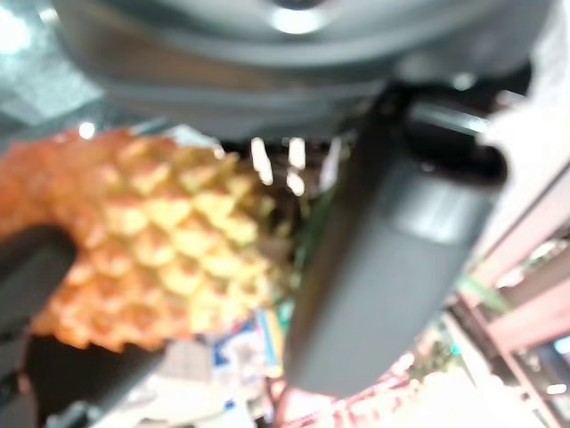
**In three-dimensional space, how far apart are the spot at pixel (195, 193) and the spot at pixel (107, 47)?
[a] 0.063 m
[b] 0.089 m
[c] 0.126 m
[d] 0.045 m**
a

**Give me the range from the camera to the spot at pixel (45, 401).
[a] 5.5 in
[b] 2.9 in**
a

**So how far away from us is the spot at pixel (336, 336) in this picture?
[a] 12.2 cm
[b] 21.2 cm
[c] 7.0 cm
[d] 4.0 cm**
c

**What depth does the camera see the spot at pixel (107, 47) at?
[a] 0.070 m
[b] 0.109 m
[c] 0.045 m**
c

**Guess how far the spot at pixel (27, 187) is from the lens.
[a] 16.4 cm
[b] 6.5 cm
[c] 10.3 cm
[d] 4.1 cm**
c

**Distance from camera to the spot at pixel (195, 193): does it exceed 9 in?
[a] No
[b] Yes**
a

